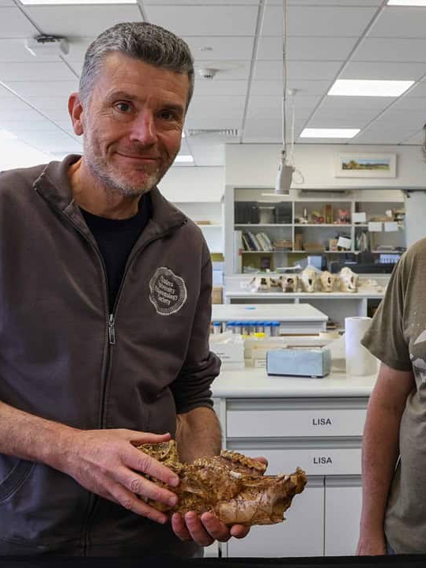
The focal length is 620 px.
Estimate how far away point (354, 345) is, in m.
2.717
